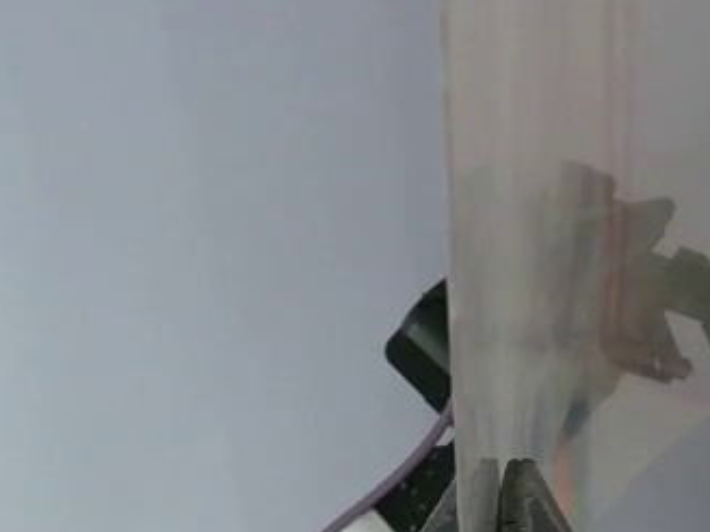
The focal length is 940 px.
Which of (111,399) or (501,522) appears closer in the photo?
(501,522)

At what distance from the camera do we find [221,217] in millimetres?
795

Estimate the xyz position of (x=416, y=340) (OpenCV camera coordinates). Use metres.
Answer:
(0.038, 0.045, 0.560)

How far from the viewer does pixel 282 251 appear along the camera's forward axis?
2.585 feet

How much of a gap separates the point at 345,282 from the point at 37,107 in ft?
0.921

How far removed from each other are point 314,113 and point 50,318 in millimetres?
293

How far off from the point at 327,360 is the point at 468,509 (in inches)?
26.99

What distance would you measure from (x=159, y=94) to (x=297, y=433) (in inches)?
11.69

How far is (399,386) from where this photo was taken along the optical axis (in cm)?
78.2

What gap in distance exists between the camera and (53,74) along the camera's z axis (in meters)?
0.807

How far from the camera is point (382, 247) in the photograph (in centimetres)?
76.6

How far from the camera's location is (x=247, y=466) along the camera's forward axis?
83.3cm

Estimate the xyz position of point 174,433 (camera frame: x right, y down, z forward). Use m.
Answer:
(-0.152, 0.147, 0.842)

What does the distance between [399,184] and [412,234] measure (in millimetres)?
40

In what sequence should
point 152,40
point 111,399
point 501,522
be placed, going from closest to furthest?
point 501,522
point 152,40
point 111,399

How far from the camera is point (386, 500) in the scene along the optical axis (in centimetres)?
55.0

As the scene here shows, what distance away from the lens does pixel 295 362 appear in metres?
0.804

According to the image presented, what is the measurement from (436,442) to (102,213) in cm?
39.5

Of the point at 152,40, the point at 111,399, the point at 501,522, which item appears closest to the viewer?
the point at 501,522

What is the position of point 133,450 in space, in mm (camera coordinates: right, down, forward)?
(-189, 164, 855)

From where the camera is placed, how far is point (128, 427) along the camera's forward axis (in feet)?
2.792
